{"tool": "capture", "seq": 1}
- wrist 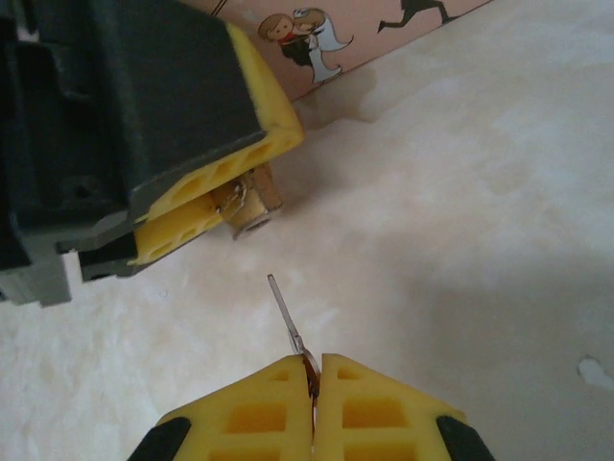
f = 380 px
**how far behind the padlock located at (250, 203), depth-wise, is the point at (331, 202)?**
0.028 m

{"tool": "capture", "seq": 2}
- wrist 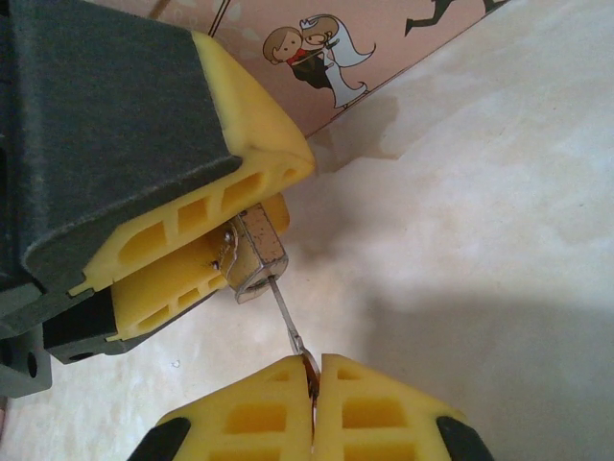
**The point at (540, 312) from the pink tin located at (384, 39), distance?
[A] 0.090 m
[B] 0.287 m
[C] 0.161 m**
A

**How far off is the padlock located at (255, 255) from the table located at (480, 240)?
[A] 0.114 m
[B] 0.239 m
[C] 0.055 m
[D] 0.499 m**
C

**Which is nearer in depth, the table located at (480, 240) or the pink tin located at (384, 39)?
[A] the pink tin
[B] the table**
B

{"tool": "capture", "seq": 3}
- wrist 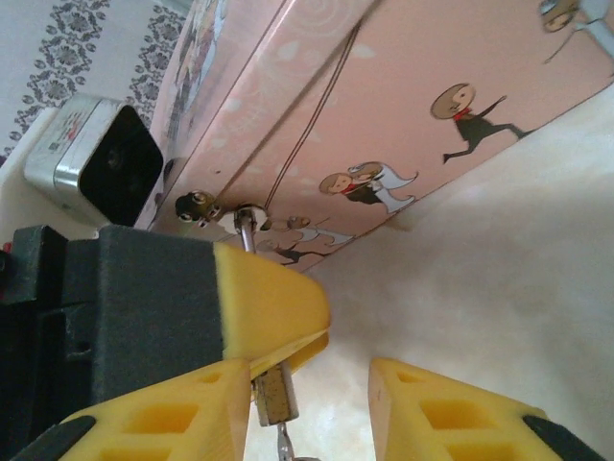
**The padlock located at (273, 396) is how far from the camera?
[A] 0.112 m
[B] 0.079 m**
A

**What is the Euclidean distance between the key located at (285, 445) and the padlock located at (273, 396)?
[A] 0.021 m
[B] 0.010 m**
A

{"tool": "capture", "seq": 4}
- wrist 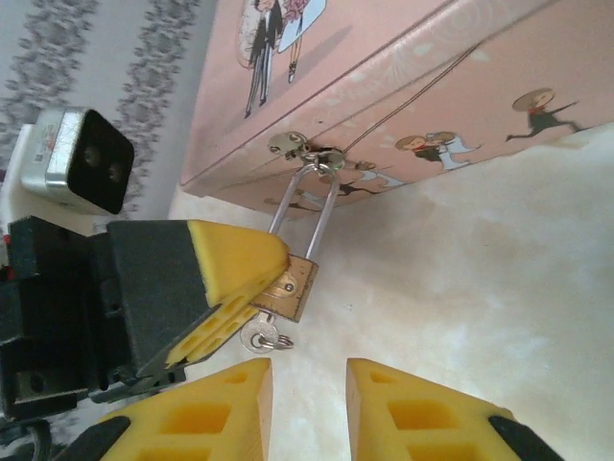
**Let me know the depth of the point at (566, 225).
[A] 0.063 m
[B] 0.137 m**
B

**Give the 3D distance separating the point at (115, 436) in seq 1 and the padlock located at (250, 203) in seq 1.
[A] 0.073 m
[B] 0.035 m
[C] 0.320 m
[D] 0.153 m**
D

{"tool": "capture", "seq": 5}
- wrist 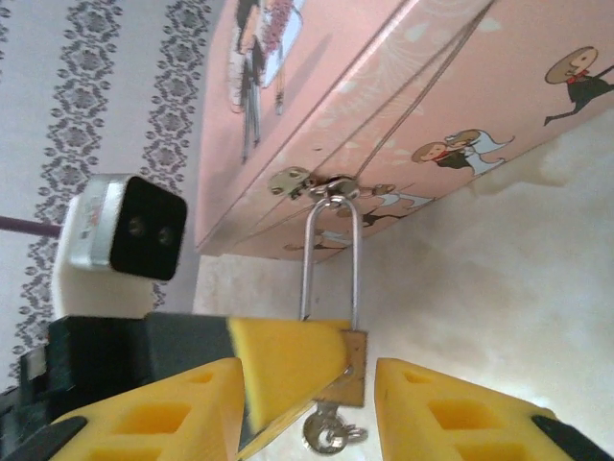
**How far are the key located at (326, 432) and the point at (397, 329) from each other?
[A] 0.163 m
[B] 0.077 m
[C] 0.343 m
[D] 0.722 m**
B

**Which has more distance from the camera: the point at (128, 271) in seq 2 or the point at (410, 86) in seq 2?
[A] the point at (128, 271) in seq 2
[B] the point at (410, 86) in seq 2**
B

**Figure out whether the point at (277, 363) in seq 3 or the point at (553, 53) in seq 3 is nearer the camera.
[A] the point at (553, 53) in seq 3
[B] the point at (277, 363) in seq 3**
A

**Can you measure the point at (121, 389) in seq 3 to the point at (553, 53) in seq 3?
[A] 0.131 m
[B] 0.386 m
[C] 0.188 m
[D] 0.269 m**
A

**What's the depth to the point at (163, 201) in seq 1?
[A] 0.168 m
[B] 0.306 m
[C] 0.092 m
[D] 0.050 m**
C

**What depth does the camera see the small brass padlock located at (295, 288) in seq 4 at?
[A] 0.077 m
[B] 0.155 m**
B

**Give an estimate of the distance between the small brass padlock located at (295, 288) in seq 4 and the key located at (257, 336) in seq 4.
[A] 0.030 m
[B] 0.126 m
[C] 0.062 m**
A

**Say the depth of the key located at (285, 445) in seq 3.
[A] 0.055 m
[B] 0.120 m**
B

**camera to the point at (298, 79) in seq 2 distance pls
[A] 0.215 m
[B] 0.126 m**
B

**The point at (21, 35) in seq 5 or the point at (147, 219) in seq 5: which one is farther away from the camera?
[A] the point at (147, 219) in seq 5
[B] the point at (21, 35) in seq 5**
B

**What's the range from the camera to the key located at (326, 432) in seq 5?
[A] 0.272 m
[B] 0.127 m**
B

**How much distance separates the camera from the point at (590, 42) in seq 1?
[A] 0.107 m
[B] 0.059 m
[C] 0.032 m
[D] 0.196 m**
A

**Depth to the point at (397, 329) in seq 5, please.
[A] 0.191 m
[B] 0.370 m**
A

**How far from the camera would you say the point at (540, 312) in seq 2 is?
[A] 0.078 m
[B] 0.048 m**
A

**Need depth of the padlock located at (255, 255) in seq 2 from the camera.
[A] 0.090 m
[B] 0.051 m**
A

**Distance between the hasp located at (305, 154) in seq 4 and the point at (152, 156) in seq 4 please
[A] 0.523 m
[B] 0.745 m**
A

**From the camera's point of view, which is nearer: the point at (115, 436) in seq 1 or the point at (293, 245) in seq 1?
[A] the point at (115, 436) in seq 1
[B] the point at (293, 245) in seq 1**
B

